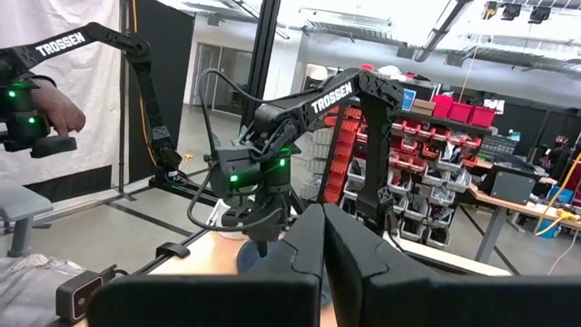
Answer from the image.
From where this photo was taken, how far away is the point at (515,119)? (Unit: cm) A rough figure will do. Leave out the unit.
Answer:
410
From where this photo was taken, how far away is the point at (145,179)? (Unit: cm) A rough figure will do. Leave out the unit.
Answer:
292
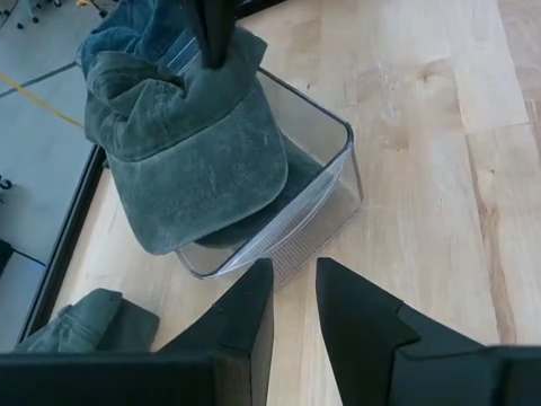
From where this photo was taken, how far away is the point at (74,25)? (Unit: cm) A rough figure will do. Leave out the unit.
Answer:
345
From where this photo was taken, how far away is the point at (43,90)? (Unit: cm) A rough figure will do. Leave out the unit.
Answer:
312
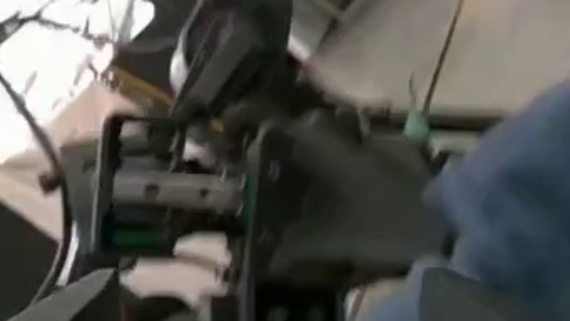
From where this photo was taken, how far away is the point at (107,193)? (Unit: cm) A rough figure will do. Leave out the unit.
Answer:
20
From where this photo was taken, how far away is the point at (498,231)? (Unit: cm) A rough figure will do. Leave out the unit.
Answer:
14
